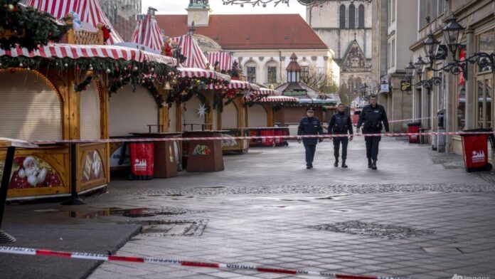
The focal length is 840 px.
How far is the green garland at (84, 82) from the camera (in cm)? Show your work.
Edge pixels: (75, 90), (92, 76)
Physical size: about 37.5 cm
Apparent size = sqrt((92 - 75)^2 + (90 - 76)^2) = 22 px
Distance from the camera = focal length * physical size / apparent size = 840 * 37.5 / 22 = 1431.8 cm
